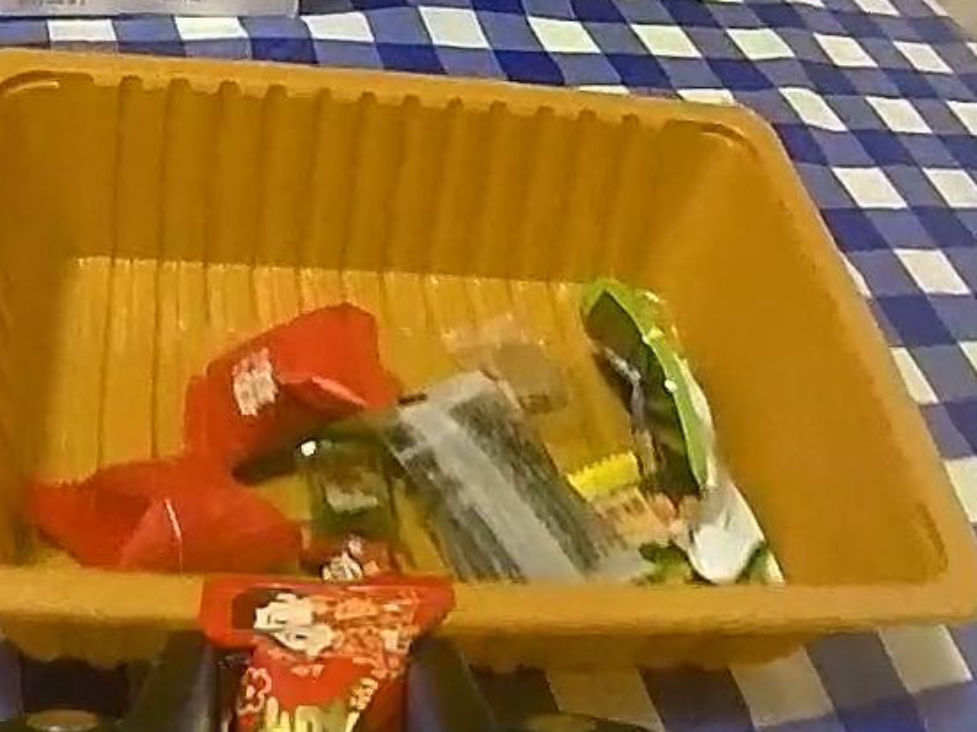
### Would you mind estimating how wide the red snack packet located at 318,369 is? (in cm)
Approx. 3.2 cm

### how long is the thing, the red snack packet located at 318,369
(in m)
Approx. 0.060 m

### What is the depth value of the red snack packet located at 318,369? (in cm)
Approx. 36.1 cm

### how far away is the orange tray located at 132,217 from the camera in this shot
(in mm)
Approx. 434 mm

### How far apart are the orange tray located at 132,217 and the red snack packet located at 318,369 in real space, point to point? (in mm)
Approx. 107 mm

